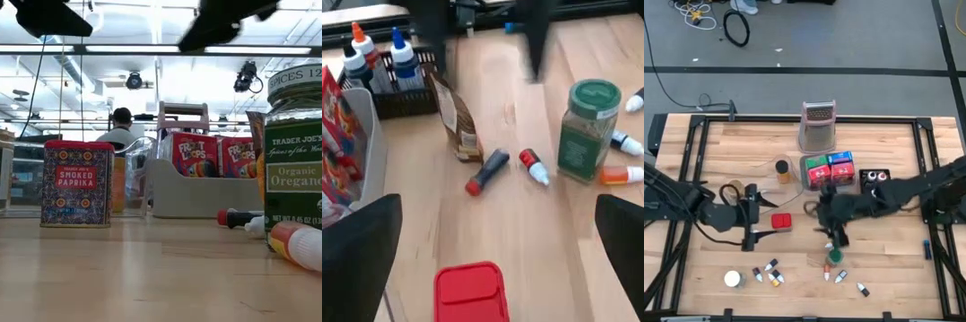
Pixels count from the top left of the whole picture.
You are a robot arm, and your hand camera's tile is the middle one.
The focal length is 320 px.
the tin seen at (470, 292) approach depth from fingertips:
7.3cm.
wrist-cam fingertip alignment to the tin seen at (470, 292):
1.2cm left / 10.4cm down.
